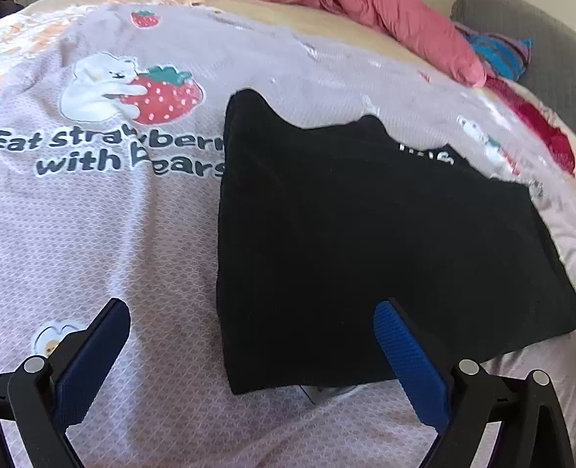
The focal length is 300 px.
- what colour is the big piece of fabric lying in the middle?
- plain black
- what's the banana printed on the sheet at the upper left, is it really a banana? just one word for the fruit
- strawberry
- The pink strawberry-print bedsheet located at column 54, row 226 — depth? Measure in mm. Answer in a sentence.
- The range from the camera to the pink strawberry-print bedsheet located at column 54, row 226 is 144mm.
- camera to the black garment located at column 373, row 226 distance pls
Measure in mm. Answer in a sentence.
- By my estimate, the black garment located at column 373, row 226 is 210mm from the camera.
- I want to know how far pixel column 79, row 324 is from the black garment located at column 373, row 226. Measure in mm. Answer in a sentence.
- Pixel column 79, row 324 and the black garment located at column 373, row 226 are 193mm apart.
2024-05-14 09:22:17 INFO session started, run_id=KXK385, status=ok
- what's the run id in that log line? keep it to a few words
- it's KXK385
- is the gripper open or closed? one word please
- open
- Let me know the depth of pixel column 79, row 324. Measure in mm. Answer in a sentence.
- Pixel column 79, row 324 has a depth from the camera of 120mm.
